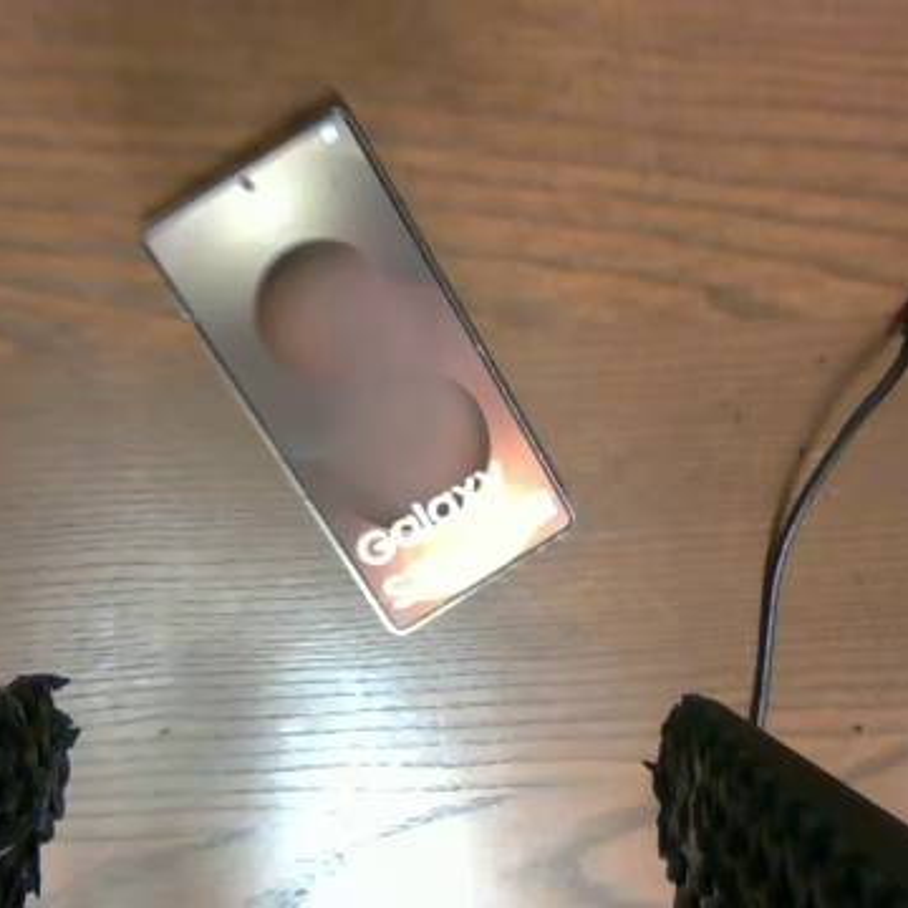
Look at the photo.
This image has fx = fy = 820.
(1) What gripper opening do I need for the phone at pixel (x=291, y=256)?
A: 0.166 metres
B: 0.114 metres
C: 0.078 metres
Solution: C
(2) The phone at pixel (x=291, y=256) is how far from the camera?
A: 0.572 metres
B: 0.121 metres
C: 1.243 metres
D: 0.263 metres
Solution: D
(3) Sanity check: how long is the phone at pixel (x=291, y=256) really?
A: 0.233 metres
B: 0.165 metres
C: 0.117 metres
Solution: B
